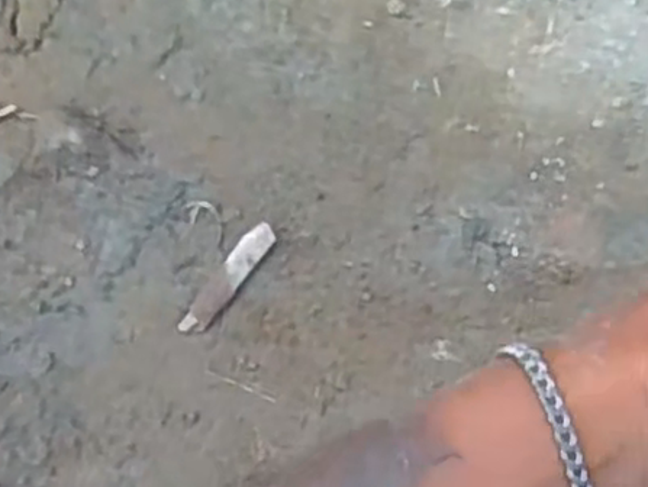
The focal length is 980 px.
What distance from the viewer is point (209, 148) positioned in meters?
0.71

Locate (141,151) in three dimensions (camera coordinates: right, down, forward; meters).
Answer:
(-0.122, -0.061, 0.711)

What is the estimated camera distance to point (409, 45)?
0.73 m

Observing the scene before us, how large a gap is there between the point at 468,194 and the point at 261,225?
0.463ft

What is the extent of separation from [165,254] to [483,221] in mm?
212

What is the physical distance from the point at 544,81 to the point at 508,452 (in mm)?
559

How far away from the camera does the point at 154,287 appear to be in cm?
66.2

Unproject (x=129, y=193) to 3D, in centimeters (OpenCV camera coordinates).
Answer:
(-12.8, -3.2, 69.6)

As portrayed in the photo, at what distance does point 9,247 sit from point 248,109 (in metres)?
0.18

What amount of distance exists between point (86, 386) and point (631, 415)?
0.50 meters

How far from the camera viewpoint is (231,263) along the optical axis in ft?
2.16

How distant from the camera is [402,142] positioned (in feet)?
2.30

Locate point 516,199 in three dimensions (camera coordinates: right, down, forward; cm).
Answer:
(13.2, -3.1, 66.2)

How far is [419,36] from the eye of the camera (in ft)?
2.42

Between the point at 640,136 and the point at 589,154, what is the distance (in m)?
0.04

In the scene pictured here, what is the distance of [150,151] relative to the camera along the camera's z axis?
71.1cm

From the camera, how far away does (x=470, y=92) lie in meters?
0.71

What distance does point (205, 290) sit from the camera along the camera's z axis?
0.66 metres
